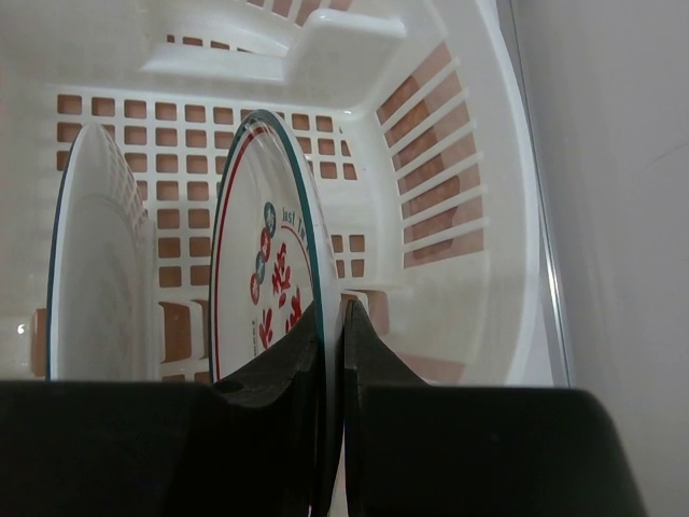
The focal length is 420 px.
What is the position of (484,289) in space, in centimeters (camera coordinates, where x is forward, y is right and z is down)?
(26.1, 8.1, 2.1)

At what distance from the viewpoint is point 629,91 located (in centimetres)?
43.1

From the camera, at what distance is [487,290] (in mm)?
259

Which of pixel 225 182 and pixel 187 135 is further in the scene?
pixel 187 135

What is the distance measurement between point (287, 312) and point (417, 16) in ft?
0.759

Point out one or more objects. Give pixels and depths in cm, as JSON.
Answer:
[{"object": "dish rack", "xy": [452, 162], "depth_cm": 30.0}]

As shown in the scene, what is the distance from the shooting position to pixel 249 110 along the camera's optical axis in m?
0.356

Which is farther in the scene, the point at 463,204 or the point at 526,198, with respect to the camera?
the point at 463,204

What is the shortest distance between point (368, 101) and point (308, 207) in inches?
10.93

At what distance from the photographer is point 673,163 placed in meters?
0.394

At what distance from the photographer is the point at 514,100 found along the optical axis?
25.2 cm

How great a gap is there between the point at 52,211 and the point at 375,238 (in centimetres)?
24.6

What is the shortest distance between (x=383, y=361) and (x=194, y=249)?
0.265 m

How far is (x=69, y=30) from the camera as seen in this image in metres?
0.264

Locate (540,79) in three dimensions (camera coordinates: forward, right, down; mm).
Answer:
(525, 234, -221)

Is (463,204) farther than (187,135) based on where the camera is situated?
No

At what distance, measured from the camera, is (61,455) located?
3.0 cm

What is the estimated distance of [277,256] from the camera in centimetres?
18.9
